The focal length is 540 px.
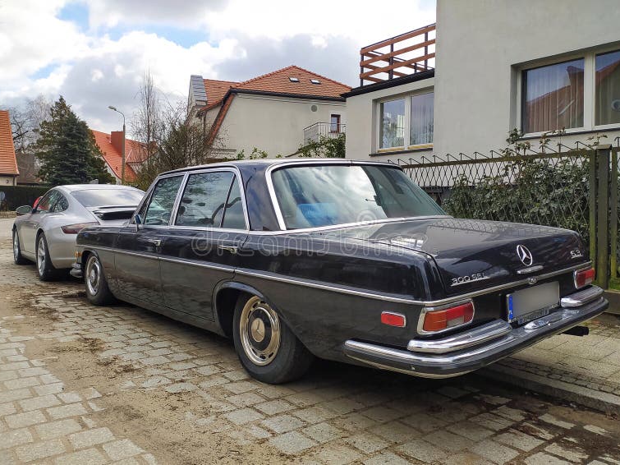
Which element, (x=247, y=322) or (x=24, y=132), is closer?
(x=247, y=322)

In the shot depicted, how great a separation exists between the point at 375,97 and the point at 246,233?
36.3 feet

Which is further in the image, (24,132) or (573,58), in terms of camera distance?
(24,132)

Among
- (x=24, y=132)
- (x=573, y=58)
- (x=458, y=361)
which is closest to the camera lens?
(x=458, y=361)

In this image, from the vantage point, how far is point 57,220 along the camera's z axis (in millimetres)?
8116

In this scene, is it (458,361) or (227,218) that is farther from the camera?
(227,218)

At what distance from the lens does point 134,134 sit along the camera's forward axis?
23812 mm

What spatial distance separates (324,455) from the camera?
2.84 m

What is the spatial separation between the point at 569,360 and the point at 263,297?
101 inches

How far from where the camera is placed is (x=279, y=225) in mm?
3694

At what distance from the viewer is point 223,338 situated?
5125 mm

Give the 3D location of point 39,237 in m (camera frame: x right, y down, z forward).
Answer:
(-4.24, 0.08, 8.50)

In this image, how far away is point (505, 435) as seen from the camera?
312 centimetres

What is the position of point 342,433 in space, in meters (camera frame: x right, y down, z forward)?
(0.18, 1.16, 3.11)

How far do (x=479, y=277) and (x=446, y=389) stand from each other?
1312 millimetres

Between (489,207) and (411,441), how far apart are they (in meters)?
4.35

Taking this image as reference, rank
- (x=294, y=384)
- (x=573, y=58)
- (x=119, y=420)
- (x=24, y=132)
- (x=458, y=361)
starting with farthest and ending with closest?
1. (x=24, y=132)
2. (x=573, y=58)
3. (x=294, y=384)
4. (x=119, y=420)
5. (x=458, y=361)

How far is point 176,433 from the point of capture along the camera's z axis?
3084mm

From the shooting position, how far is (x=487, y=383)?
13.3 ft

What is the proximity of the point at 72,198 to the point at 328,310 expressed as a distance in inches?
255

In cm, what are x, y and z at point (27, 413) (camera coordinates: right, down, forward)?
(-174, 111, 334)

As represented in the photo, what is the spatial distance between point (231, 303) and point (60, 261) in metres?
4.82

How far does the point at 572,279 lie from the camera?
3.69 m
